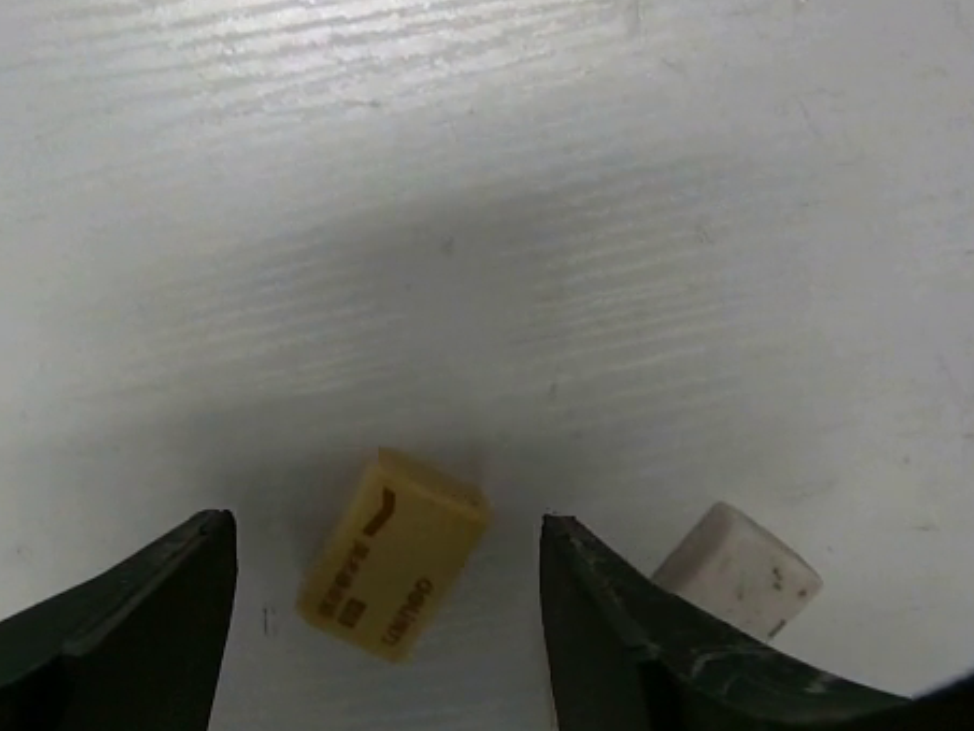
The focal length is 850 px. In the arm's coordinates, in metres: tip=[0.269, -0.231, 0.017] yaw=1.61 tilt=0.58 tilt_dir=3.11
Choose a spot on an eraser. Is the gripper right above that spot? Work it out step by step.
Eraser: at (409, 532)
Spot straight below the gripper: (383, 533)
Offset right in the picture ≈ 0.004 m
Offset up in the picture ≈ 0.003 m
Picture right, in the arm's axes = (cos(yaw), sin(yaw)) = (cos(1.61), sin(1.61)) = (-0.039, 0.999)
Picture up, in the arm's axes = (-sin(yaw), cos(yaw)) = (-0.999, -0.039)
Move = offset right * picture right + offset up * picture up = 0.004 * (-0.039, 0.999) + 0.003 * (-0.999, -0.039) = (-0.003, 0.004) m
New position = tip + move = (0.269, -0.231) + (-0.003, 0.004) = (0.266, -0.227) m
Length of the move = sqrt((-0.003)^2 + 0.004^2) = 0.005 m
Lined up (within 0.02 m)? 0.005 < 0.02, so yes
